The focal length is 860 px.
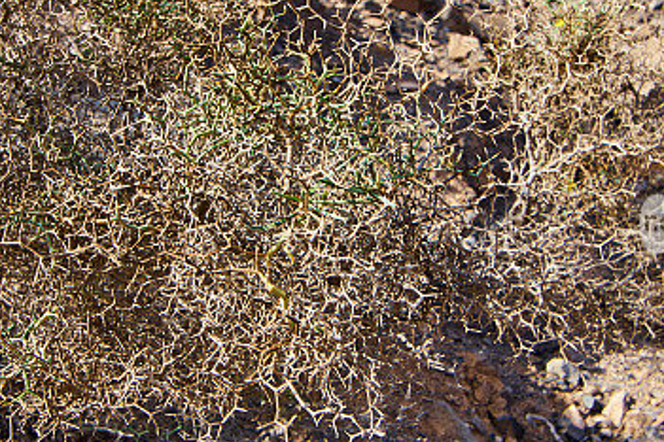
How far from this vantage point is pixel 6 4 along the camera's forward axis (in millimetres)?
2480

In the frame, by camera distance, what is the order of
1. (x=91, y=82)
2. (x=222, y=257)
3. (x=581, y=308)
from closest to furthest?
(x=222, y=257) → (x=91, y=82) → (x=581, y=308)

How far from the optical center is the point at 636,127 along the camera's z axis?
118 inches

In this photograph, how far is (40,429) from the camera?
2.36m

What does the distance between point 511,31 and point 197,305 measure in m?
1.57

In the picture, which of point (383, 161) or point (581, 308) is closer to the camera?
point (383, 161)

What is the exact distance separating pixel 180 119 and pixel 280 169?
1.07 ft

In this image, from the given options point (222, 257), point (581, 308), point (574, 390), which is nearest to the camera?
point (222, 257)

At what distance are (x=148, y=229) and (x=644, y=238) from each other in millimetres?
2797

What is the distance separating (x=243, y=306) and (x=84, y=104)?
2.67 feet

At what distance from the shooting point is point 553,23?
3477 mm

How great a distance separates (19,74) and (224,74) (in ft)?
2.05

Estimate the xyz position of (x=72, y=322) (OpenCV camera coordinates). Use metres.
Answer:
(-0.69, 0.27, 2.25)

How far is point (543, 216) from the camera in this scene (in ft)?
9.78

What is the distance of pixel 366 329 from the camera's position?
2340 mm

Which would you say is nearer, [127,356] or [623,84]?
[127,356]

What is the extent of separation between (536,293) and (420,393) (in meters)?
0.83

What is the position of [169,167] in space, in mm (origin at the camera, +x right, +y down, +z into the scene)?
(-429, -142, 2247)

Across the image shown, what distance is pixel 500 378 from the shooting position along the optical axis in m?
3.73

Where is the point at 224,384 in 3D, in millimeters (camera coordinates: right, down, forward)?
(-285, 430, 2250)

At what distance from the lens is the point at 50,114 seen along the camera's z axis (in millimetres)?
2420

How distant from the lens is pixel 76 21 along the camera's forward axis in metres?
2.60
